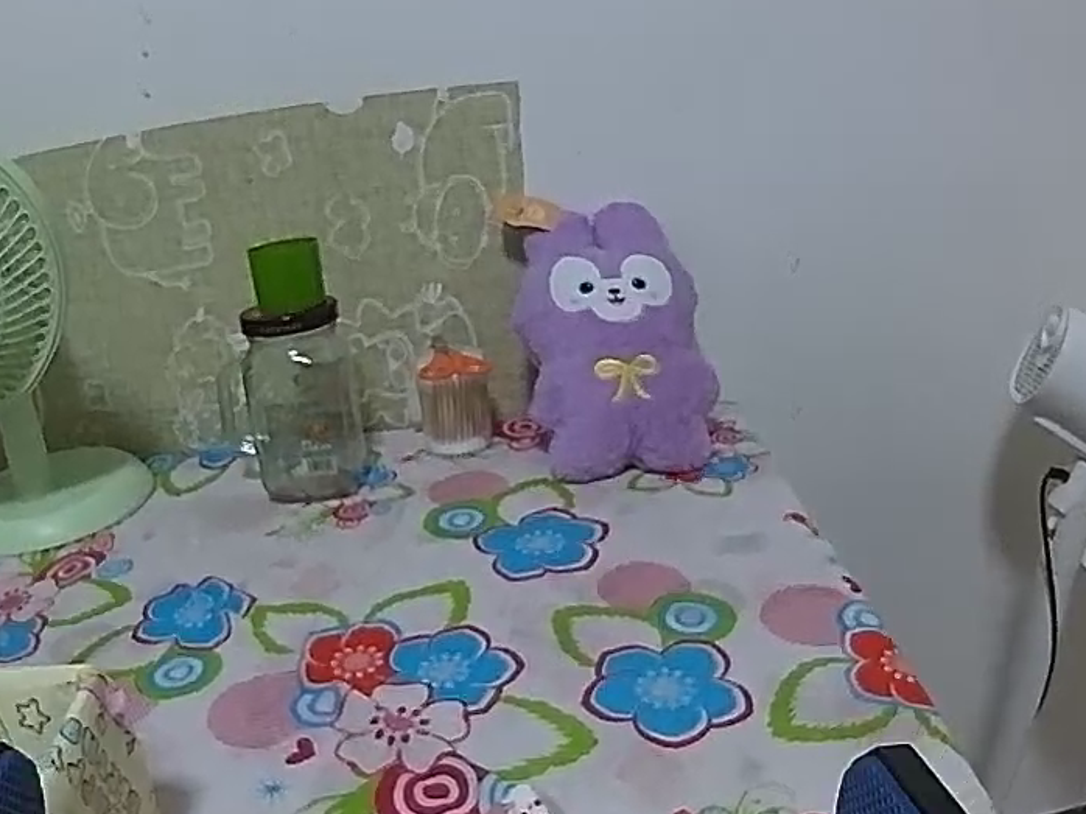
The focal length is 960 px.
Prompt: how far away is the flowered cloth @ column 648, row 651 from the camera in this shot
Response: 19 in

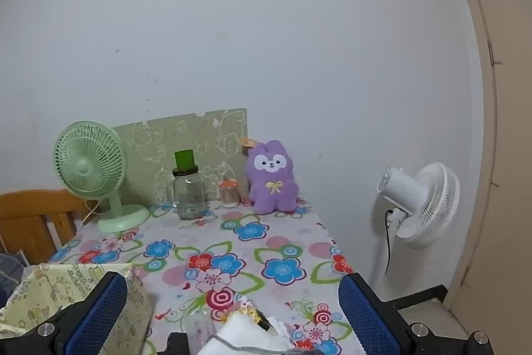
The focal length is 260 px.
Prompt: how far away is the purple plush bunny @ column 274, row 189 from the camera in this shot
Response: 27 in

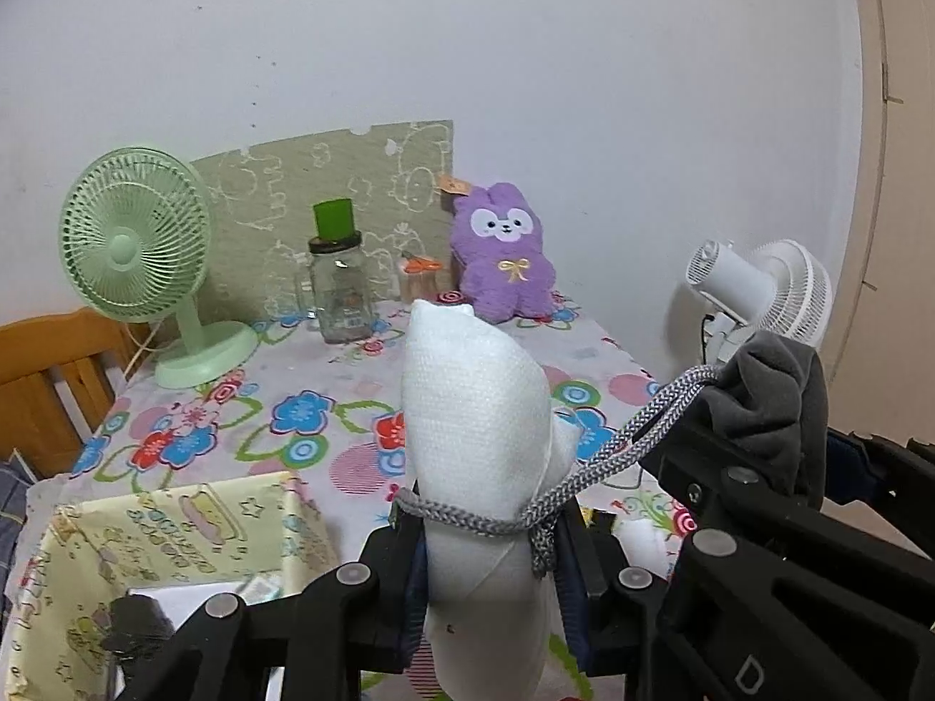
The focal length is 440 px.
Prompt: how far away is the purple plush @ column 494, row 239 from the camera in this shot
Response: 24 in

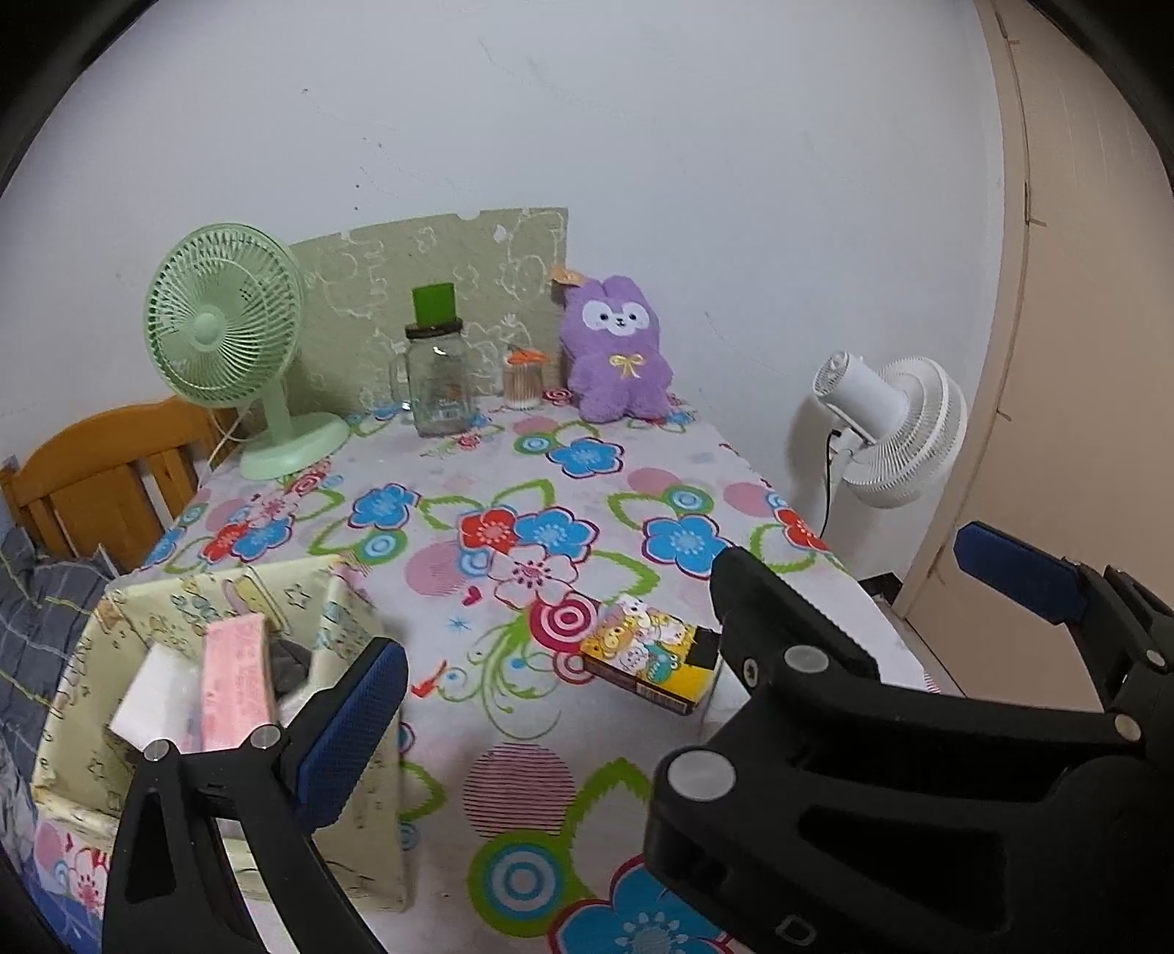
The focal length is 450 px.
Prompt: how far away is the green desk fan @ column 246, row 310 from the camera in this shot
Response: 13 in

